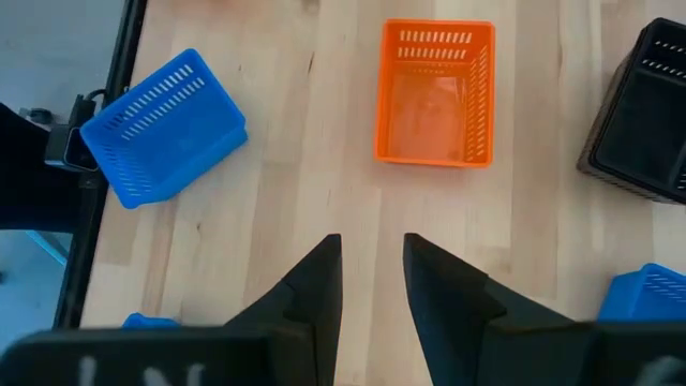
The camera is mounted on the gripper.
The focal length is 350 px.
Could you tell me how far to the left or right the black basket at <635, 153> is from the fingers (centimeters)?
Answer:
29.0 centimeters to the right, roughly.
In this image, how far are the gripper's fingertips from the blue basket at <167, 130> (centimeters)?
Answer:
My estimate: 39.8 centimeters.
How far in front of the end effector tip, along its axis, is the black basket at <635, 153> (centimeters)?
Answer:
About 25.1 centimeters, forward only.
